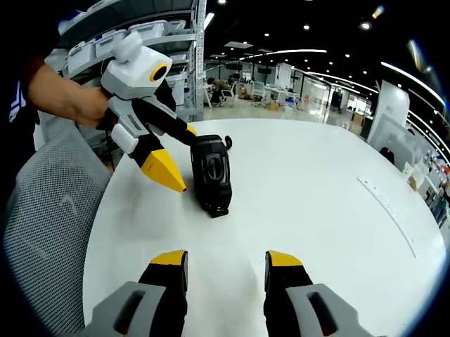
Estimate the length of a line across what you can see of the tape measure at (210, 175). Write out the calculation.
True size ≈ 11.0 cm
Edges: (210, 135), (211, 217)
Apparent size = √((211 - 210)² + (217 - 135)²) = 82 px
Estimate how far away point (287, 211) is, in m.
0.203
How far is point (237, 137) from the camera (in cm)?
40.3
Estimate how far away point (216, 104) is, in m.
3.525
